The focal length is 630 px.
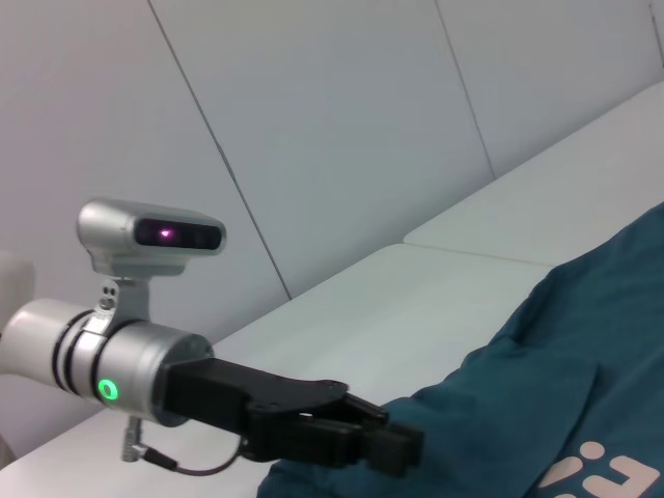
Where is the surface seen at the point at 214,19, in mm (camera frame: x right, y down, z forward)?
(-156, -294, 799)

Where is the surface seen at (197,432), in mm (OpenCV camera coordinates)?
(-137, 177, 620)

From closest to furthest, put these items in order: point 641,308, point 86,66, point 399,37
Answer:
point 641,308, point 86,66, point 399,37

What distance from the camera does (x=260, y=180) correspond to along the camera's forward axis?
86.9 centimetres

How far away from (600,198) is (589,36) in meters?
0.42

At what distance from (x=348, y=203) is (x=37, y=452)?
0.51 m

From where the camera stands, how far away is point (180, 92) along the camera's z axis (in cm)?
79.9

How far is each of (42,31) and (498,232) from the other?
1.911 ft

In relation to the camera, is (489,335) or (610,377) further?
(489,335)

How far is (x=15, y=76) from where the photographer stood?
2.366 ft

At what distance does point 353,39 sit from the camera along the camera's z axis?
87.7 cm

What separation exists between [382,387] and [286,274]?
15.34 inches

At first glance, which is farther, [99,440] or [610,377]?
[99,440]

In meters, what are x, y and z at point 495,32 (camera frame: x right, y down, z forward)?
(0.239, -0.333, 0.961)

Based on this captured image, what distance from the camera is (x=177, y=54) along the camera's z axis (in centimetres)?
79.0

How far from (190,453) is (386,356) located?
0.20 meters

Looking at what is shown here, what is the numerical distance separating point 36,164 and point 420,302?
47.6 cm

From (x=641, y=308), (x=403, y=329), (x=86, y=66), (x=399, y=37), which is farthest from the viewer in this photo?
(x=399, y=37)

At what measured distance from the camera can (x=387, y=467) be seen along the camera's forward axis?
33.5cm

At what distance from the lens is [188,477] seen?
1.800ft

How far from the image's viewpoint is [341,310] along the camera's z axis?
0.75 m

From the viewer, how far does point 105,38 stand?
29.56 inches
